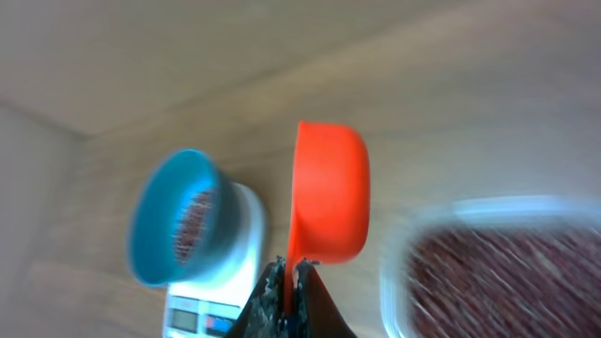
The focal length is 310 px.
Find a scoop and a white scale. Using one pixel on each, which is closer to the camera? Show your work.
Scoop: at (331, 172), depth ≈ 10.3 cm
White scale: at (205, 300), depth ≈ 39.2 cm
Compare the depths: 10.3 < 39.2
Closer to the camera: scoop
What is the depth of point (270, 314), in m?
0.062
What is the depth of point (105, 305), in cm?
56.0
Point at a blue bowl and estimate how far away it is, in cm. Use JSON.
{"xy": [189, 175], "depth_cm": 42.8}
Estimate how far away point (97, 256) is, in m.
0.646
